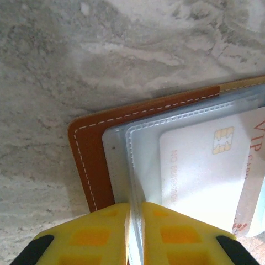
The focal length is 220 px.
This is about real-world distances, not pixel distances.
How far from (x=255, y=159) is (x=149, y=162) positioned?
54 mm

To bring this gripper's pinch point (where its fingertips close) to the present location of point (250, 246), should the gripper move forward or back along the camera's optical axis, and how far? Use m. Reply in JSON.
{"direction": "forward", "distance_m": 0.076}

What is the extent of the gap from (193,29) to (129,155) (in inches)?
1.86

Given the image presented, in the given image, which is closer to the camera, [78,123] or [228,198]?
[78,123]

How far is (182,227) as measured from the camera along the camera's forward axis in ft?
0.226

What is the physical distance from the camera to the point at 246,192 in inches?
4.33

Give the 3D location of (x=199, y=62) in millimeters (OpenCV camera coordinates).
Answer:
(24, -25, 77)

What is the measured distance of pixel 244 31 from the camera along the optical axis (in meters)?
0.076

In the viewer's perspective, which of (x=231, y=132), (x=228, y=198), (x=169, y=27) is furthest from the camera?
(x=228, y=198)

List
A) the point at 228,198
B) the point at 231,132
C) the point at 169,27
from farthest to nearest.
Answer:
the point at 228,198 → the point at 231,132 → the point at 169,27

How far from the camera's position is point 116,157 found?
0.077 meters

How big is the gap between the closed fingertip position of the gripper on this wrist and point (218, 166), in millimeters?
42

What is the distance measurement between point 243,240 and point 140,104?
0.484 feet

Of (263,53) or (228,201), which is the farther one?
(228,201)

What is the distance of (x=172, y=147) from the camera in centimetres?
8.3

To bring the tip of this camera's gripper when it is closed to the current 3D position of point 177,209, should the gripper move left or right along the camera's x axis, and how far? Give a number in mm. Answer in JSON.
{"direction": "right", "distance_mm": 20}

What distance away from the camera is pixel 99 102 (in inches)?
2.85

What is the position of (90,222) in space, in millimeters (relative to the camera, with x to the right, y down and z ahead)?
(-14, 30, 71)

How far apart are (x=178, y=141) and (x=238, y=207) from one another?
0.063 m

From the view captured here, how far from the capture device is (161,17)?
2.57 inches

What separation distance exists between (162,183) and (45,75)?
6.0 cm

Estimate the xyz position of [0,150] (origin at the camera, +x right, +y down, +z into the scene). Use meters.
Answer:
(-0.043, 0.006, 0.069)

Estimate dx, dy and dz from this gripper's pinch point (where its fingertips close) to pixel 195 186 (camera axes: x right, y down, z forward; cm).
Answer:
(2.7, -1.1, 0.3)

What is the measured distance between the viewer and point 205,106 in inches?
3.15

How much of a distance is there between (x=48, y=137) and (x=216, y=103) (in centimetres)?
6.1

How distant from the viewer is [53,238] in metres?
0.061

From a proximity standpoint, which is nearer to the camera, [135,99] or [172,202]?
[135,99]
